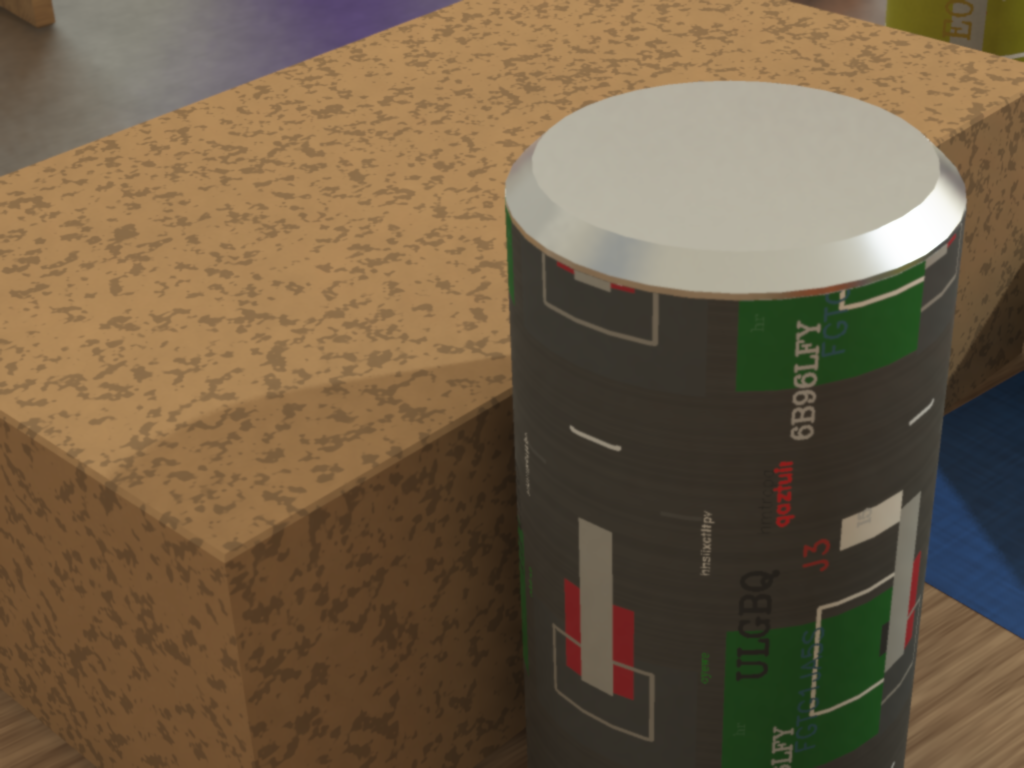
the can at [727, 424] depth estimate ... 24 cm.
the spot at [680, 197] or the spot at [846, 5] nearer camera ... The spot at [680, 197].
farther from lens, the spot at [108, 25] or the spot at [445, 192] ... The spot at [108, 25].
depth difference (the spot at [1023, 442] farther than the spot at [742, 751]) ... 14 cm.
